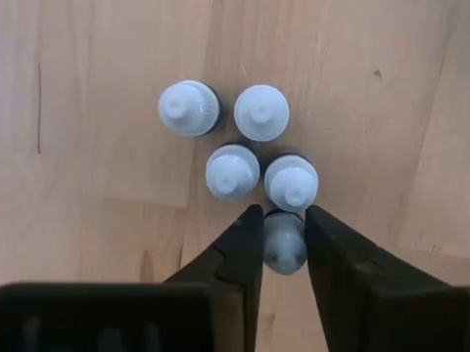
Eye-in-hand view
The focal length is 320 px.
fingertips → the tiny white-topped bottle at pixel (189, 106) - 5 cm
